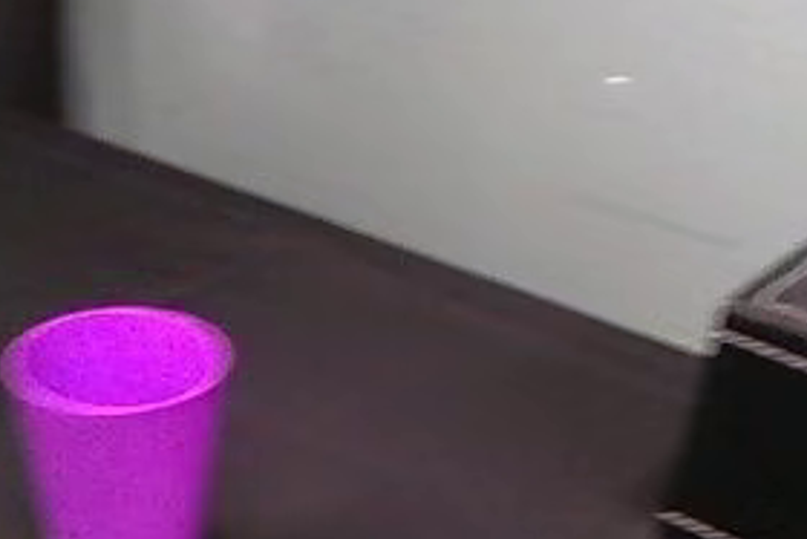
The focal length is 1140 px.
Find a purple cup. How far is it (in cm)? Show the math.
Position in the image: (157, 367)
Edges: (18, 428), (211, 462)
Span in pixels = sqrt((211 - 18)^2 + (462 - 428)^2) = 196 px
Real span: about 5.9 cm
Depth = focal length * real span / span in pixels = 1140 * 5.9 / 196 = 34.3 cm
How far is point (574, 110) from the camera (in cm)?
80.6
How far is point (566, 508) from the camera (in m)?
0.424
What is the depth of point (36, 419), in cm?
32.8
